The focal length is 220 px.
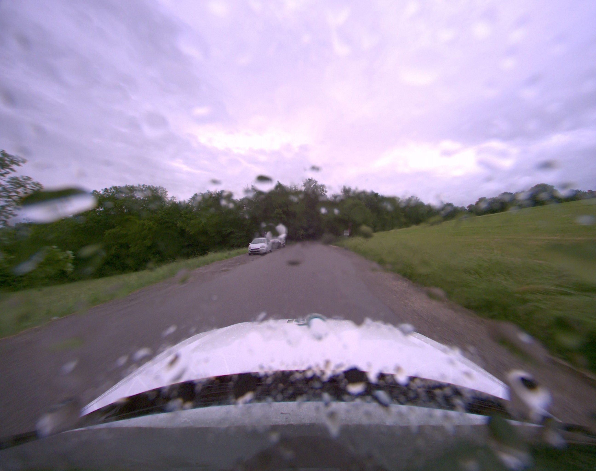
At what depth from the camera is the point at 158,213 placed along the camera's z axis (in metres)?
55.1

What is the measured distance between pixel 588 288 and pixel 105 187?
8394cm

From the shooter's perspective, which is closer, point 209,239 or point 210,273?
point 210,273

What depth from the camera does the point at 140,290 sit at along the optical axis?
7099 mm

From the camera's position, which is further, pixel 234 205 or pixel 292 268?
pixel 234 205

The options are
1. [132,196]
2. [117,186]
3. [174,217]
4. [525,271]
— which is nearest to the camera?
[525,271]

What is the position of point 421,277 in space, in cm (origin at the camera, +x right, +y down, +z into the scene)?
(412, 148, 767)

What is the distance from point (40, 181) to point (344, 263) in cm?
1262

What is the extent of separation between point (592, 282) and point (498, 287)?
1215 mm

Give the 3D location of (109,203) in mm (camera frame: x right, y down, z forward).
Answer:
(-45495, -7181, 52520)

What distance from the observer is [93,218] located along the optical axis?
55.0 m

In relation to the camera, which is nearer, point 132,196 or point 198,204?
point 198,204

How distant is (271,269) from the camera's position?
395 inches

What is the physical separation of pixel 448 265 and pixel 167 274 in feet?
35.9

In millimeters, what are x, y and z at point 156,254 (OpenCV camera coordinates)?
(-34078, 4573, 52006)

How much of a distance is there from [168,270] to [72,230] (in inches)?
2593

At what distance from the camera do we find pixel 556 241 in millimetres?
9079

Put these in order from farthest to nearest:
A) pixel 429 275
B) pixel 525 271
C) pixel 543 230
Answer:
pixel 543 230
pixel 429 275
pixel 525 271

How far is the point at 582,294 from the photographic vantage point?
3328mm

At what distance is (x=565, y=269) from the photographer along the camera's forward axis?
3.81 m

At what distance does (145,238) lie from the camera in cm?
5099

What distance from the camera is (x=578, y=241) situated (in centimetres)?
847

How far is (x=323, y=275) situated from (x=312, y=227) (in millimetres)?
58185
